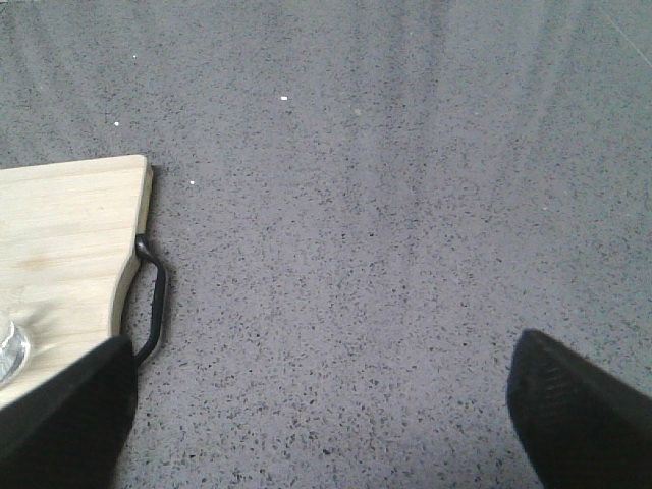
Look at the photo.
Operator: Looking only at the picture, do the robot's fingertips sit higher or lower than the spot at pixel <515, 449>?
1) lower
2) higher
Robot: 2) higher
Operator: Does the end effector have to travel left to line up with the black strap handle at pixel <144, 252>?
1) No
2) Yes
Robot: 2) Yes
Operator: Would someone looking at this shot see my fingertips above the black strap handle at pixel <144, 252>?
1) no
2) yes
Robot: 1) no
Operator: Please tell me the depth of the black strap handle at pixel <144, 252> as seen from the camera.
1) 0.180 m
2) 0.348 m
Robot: 2) 0.348 m
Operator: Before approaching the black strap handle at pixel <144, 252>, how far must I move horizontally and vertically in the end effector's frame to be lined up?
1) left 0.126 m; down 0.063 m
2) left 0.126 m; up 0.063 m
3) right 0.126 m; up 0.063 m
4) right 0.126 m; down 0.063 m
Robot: 1) left 0.126 m; down 0.063 m
